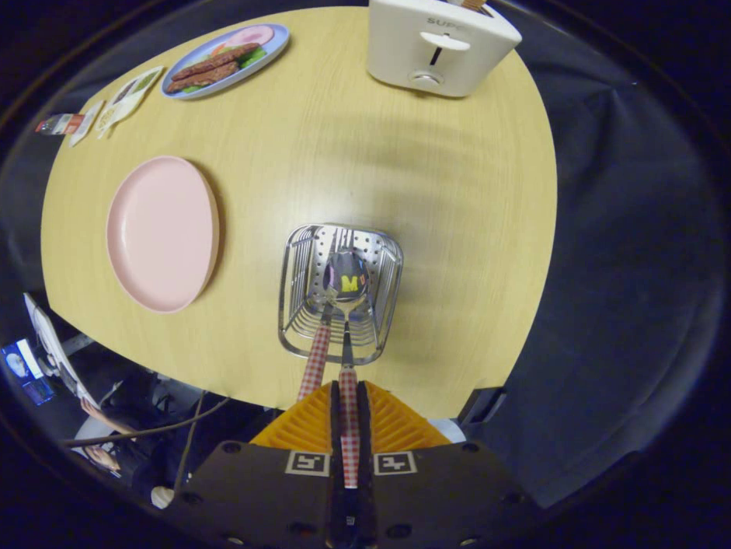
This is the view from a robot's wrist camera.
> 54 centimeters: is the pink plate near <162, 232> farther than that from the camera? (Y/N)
N.
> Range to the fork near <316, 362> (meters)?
~0.155 meters.
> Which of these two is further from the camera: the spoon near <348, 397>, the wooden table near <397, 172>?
The wooden table.
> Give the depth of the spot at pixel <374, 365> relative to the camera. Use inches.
~11.5 inches.
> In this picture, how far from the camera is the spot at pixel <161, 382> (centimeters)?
~98.8 centimeters.
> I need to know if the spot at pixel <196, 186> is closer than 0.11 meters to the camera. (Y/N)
N.
